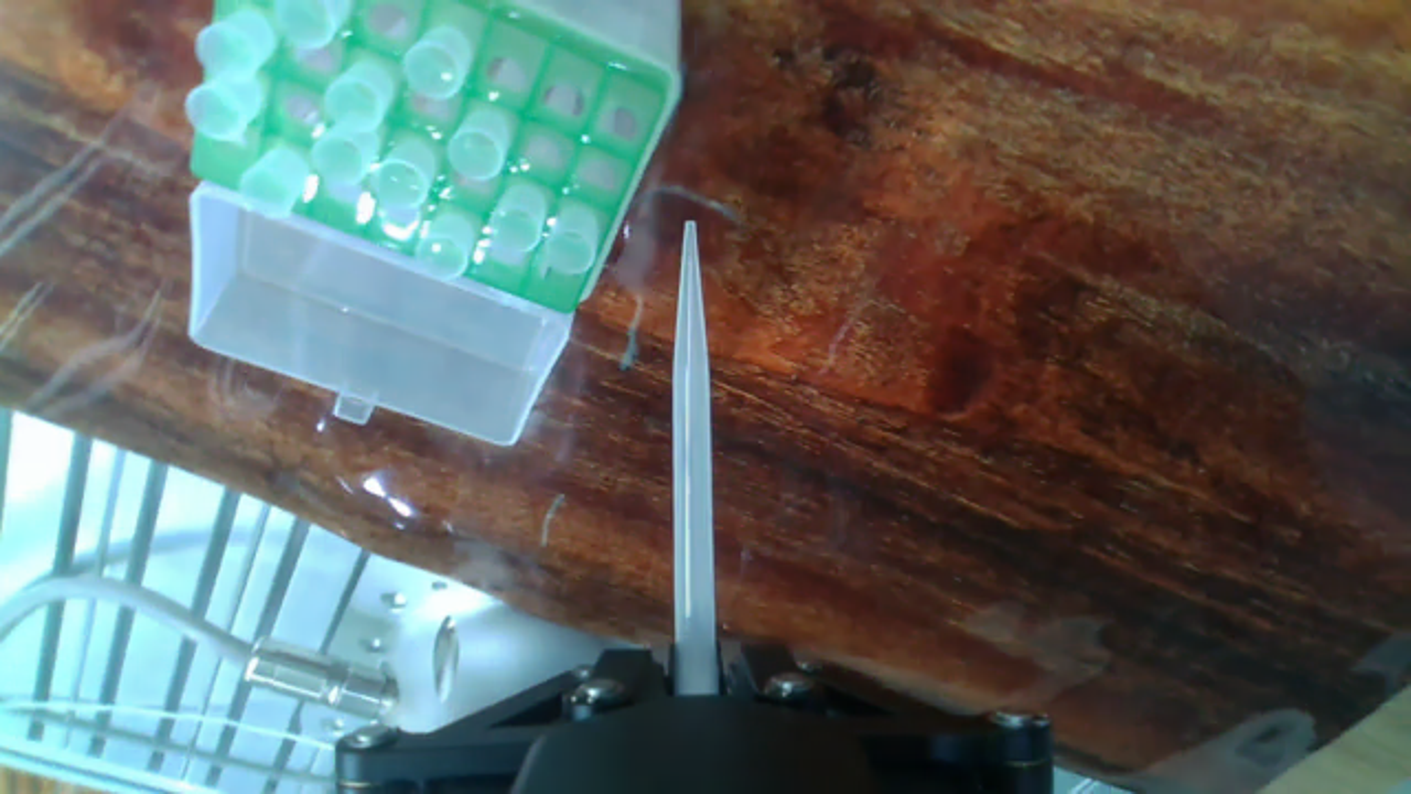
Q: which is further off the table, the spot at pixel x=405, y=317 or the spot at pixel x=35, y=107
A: spot at pixel x=405, y=317
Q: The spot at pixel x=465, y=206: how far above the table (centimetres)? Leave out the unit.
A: 13.9
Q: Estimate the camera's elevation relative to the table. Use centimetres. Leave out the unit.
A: 41.2
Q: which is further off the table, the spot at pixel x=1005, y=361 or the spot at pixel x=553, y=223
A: spot at pixel x=553, y=223
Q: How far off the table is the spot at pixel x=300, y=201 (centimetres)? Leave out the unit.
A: 14.2
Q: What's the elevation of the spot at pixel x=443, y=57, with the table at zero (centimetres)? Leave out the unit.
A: 14.7
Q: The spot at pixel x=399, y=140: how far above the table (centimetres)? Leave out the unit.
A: 14.2
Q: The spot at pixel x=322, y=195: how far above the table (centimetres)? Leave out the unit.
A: 14.1
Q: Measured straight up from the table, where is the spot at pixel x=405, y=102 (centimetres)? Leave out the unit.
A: 14.1
